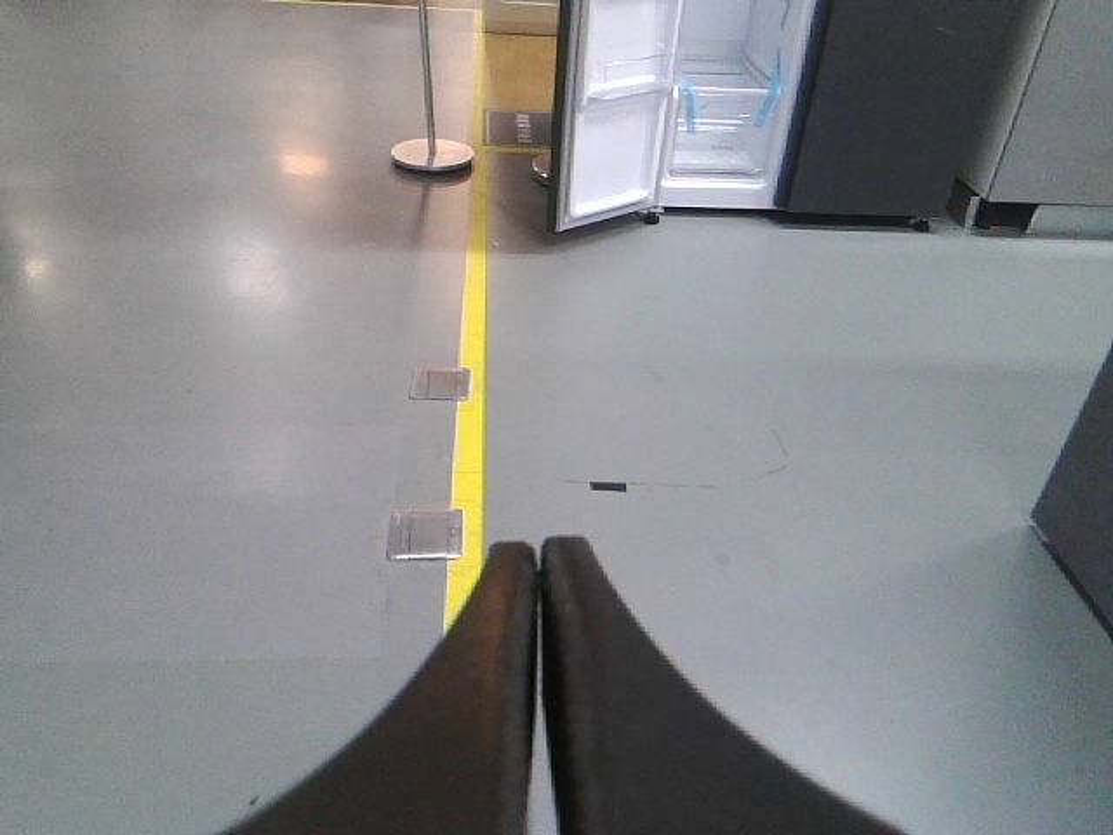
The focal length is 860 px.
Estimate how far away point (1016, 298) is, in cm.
220.0
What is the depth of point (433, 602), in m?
1.27
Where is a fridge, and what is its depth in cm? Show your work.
Location: (793, 105)
Endpoints: (553, 115), (976, 115)
Span in the image = 976 − 553 = 423 px
Actual span ≈ 118.7 cm
Distance = focal length × actual span ÷ span in the image = 860 × 118.7 ÷ 423 = 241.3 cm
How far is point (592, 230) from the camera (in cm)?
244.0
